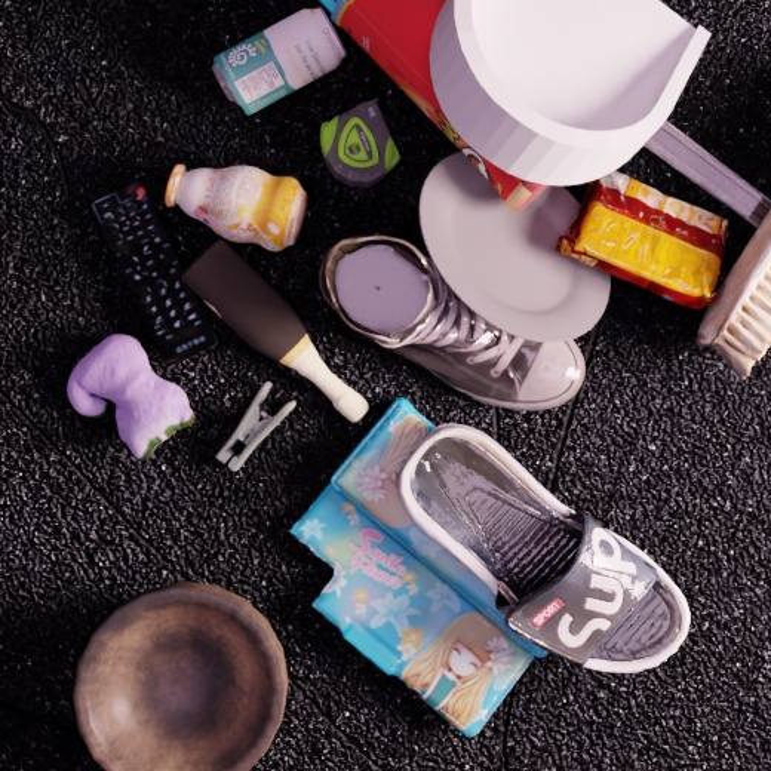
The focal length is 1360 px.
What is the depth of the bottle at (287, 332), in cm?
110.9
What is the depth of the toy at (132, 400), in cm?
110.4
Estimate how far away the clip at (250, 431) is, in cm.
111.4
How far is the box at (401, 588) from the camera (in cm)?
111.1
